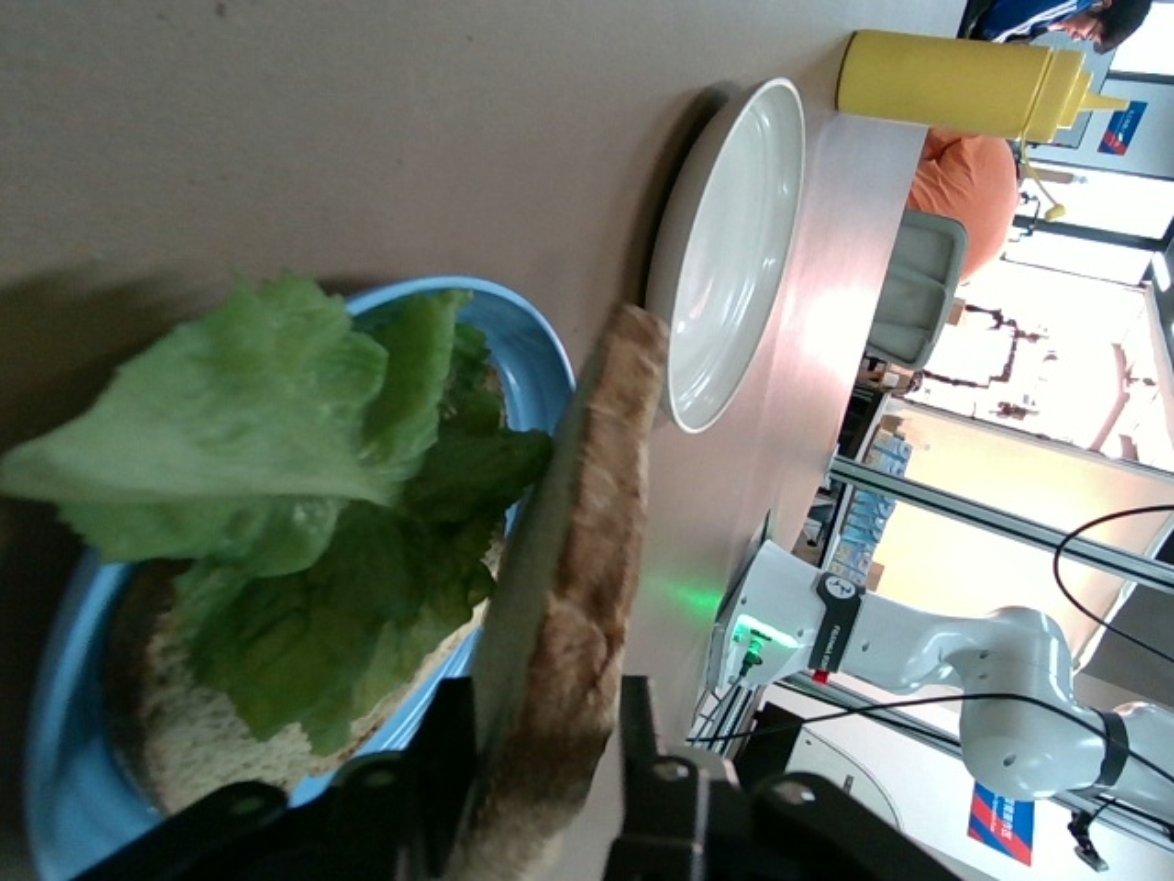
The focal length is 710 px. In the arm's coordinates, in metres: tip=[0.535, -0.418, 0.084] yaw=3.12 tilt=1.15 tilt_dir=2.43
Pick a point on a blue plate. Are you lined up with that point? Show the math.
Blue plate: pixel (83, 808)
Where the gripper would land, going straight down: (389, 632)
Error right in the picture ≈ -0.065 m
Error up in the picture ≈ -0.002 m
Picture right, in the arm's axes = (cos(yaw), sin(yaw)) = (cos(3.12), sin(3.12)) = (-1.000, 0.022)
Picture up, in the arm's axes = (-sin(yaw), cos(yaw)) = (-0.022, -1.000)
Move = error right × picture right + error up × picture up = -0.065 × (-1.000, 0.022) + (-0.002) × (-0.022, -1.000) = (0.065, 0.001) m
Target = tip + move = (0.535, -0.418) + (0.065, 0.001) = (0.600, -0.417) m
Length of the move = √(0.065² + 0.001²) = 0.065 m
Lined up (within 0.02 m)? 0.065 ≥ 0.02, so no
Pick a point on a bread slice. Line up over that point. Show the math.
Bread slice: pixel (547, 669)
Where the gripper would land, going straight down: (389, 632)
Error right in the picture ≈ -0.011 m, ignoring height (the point only appears right of the landing spot because of the viewpoint)
Error up in the picture ≈ 0.045 m, ignoring height (the point only appears below the landing spot because of the viewpoint)
Picture right, in the arm's axes = (cos(yaw), sin(yaw)) = (cos(3.12), sin(3.12)) = (-1.000, 0.022)
Picture up, in the arm's axes = (-sin(yaw), cos(yaw)) = (-0.022, -1.000)
Move = error right × picture right + error up × picture up = -0.011 × (-1.000, 0.022) + 0.045 × (-0.022, -1.000) = (0.010, -0.045) m
Target = tip + move = (0.535, -0.418) + (0.010, -0.045) = (0.545, -0.463) m
Length of the move = √(0.010² + (-0.045)²) = 0.046 m
Lined up before moving (within 0.02 m)? 0.046 ≥ 0.02, so no
